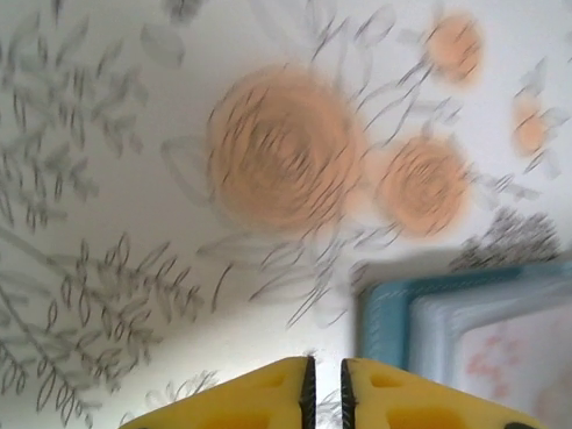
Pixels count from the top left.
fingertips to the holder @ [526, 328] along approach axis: 0.03 m
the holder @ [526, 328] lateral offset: 0.06 m to the right
